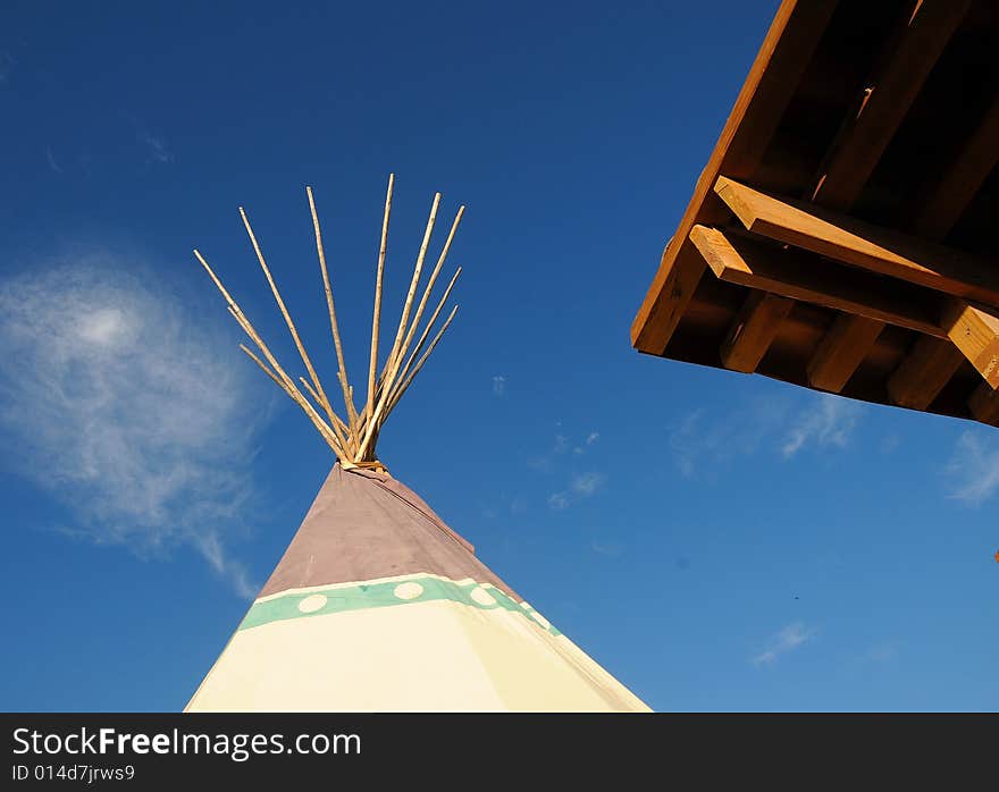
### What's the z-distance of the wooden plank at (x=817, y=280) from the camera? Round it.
around 14ft

